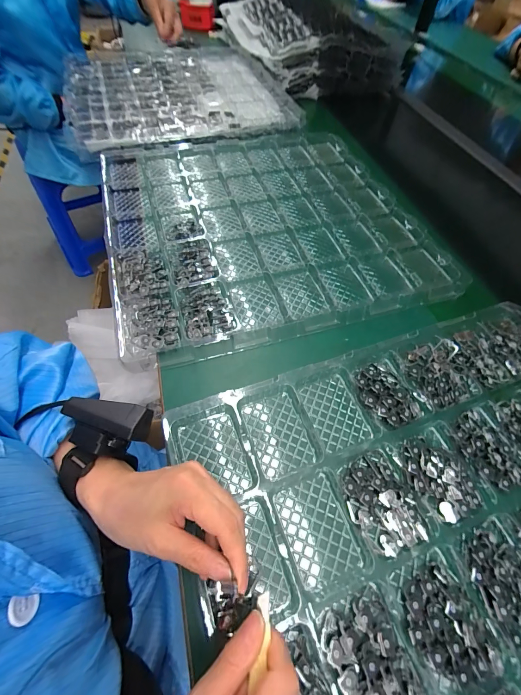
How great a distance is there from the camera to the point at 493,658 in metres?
0.23

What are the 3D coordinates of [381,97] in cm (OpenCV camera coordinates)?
(37.7, -78.1, 92.2)

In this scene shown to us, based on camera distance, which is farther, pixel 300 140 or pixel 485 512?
pixel 300 140

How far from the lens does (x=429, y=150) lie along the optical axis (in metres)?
1.34

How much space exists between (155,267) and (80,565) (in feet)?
1.15

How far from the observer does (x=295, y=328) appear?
393mm

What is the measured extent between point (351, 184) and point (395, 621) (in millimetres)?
645

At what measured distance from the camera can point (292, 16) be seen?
0.76m

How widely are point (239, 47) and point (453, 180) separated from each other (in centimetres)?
119.8

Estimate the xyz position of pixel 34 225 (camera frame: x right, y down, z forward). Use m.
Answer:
(-1.194, -0.645, 1.559)

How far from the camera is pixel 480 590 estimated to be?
255 millimetres

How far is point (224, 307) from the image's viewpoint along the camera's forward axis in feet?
1.31

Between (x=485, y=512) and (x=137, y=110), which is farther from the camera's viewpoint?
(x=137, y=110)

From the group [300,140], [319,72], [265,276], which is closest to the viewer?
[265,276]

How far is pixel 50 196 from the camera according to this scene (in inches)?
47.92

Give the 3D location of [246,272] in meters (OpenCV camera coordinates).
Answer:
(-0.021, -0.115, 0.450)

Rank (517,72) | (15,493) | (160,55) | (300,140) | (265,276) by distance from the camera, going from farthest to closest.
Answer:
(517,72) > (160,55) > (300,140) > (265,276) > (15,493)

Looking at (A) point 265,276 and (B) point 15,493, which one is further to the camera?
(A) point 265,276

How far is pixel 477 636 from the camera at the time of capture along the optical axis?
23.8cm

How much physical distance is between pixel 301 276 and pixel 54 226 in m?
1.36

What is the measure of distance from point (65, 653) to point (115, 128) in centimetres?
79.2

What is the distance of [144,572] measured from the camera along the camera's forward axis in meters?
0.33

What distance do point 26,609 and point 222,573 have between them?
11.8 centimetres
